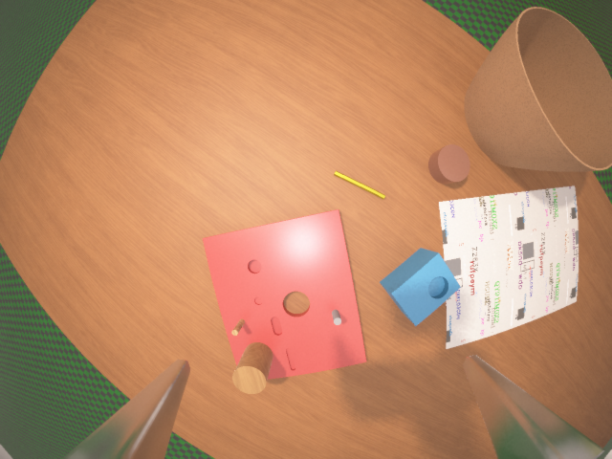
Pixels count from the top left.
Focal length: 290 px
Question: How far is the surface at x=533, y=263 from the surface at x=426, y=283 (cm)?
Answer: 22.6 cm

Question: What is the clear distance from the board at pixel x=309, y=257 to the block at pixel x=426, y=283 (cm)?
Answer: 3.4 cm

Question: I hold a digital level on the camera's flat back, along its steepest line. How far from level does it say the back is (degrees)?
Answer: 3°

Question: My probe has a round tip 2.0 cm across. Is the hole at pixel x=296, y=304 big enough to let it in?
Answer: Yes

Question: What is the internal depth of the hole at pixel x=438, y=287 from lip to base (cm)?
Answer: 1.1 cm

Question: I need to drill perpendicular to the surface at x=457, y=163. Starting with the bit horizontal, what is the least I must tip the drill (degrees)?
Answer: 90°

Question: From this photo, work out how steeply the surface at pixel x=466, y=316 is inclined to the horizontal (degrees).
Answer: 0°

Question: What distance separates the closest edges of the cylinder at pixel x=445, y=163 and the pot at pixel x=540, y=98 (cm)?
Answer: 3.7 cm

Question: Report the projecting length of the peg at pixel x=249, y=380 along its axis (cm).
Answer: 6.4 cm

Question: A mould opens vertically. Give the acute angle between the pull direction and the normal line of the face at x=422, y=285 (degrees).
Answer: 0°

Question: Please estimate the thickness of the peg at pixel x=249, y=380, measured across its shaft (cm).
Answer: 3.8 cm

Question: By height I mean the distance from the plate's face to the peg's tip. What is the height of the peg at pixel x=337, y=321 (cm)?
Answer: 3.0 cm

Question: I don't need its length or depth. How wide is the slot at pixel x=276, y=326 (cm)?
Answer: 1.1 cm

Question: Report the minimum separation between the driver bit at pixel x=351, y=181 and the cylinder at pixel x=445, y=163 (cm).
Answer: 7.0 cm

